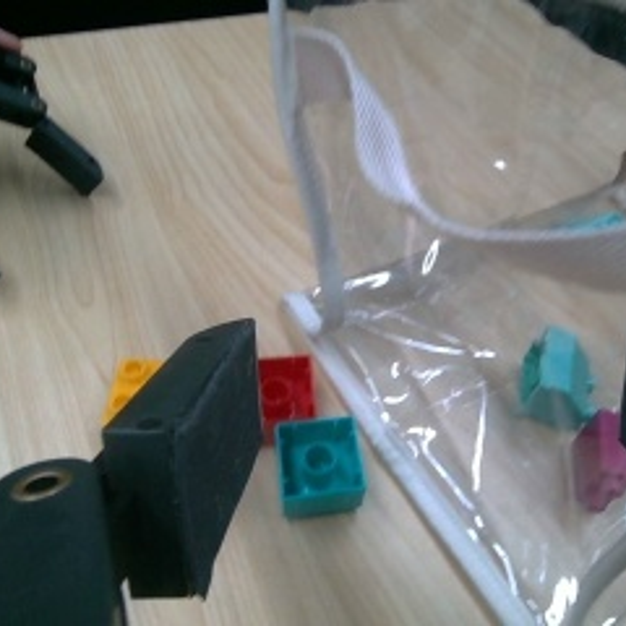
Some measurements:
Would you mind estimating how wide the teal block seen at (322,478) is? -> about 1.2 in
please estimate depth for the bag seen at (554,165) -> about 15.6 in
